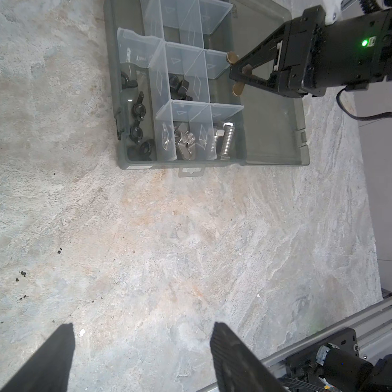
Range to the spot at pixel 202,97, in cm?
35.1 cm.
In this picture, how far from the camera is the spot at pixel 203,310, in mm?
355 mm.
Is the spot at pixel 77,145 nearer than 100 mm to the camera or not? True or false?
False.
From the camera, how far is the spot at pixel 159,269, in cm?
31.8 cm.
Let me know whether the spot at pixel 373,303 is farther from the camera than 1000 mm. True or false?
False.
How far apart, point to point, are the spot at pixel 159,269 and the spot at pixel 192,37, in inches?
13.2 in.
